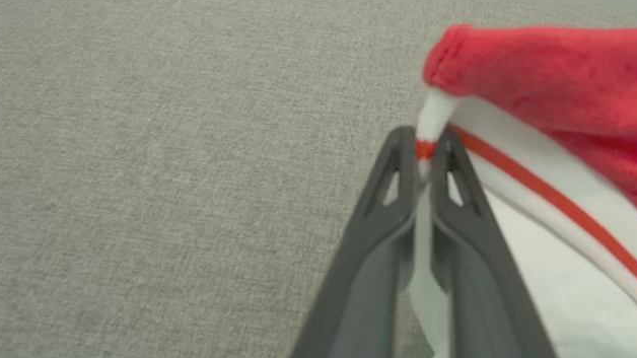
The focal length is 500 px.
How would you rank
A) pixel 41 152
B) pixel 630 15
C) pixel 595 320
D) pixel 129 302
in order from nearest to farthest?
1. pixel 595 320
2. pixel 129 302
3. pixel 41 152
4. pixel 630 15

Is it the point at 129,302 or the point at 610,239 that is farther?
the point at 129,302

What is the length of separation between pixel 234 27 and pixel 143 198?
128mm

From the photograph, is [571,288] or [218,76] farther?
[218,76]

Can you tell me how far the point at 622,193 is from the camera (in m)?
0.12

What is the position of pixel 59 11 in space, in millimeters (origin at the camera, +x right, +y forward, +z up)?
(-154, 314, 101)

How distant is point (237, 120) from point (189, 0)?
124 millimetres

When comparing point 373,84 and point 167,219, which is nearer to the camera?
point 167,219

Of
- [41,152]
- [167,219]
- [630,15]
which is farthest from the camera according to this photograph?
[630,15]

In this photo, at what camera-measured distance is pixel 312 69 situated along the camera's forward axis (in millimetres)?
266

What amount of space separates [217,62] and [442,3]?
156 millimetres

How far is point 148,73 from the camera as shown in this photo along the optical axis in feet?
0.88

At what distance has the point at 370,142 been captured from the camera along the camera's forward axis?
22.9 cm

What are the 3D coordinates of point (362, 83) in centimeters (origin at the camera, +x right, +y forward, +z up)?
(2.4, 25.7, 5.0)

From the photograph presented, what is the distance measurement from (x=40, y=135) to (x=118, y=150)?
0.124 feet

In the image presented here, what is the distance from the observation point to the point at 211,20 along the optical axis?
0.986 feet

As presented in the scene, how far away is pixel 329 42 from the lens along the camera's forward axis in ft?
0.93

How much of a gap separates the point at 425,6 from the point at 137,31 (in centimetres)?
17.7

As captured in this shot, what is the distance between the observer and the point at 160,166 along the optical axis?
0.22 metres

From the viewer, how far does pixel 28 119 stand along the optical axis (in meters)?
0.25

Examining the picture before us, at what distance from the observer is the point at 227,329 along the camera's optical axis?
179 mm

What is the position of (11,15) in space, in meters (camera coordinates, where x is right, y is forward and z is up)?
(-0.182, 0.316, 0.098)

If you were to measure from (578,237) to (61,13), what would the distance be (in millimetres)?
313
